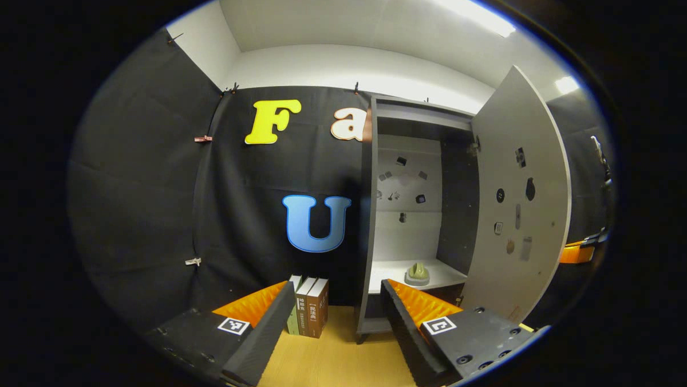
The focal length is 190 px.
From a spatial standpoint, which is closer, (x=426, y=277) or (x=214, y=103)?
(x=426, y=277)

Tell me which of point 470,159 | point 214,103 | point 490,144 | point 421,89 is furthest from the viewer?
point 421,89

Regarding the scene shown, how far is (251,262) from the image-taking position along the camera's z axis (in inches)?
30.13

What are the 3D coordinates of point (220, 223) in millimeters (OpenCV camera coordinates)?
(-599, 163, 739)

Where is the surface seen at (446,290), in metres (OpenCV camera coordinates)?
(0.383, 0.399, 0.503)

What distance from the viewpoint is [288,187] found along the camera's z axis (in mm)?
845

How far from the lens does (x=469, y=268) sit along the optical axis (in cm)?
47.4

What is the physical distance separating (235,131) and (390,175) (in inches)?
32.59

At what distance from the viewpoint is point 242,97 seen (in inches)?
31.95

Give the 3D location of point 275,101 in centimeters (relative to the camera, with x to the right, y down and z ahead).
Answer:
(-37.9, -58.8, 85.8)

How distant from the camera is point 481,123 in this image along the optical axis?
45.0 centimetres

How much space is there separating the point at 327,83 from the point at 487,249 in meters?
1.210

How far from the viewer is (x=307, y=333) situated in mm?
489

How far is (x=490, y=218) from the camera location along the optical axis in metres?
0.414

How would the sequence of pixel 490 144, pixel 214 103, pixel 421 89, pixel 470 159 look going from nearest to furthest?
1. pixel 490 144
2. pixel 470 159
3. pixel 214 103
4. pixel 421 89

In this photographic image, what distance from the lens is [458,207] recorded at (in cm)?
62.5

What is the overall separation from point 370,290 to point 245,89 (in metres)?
1.287

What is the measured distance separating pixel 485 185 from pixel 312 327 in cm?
81.0

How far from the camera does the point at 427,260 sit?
2.370 ft

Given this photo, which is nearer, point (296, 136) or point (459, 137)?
point (459, 137)

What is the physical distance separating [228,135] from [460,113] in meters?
1.054

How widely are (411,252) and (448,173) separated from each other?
43.7 cm

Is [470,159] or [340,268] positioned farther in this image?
[340,268]
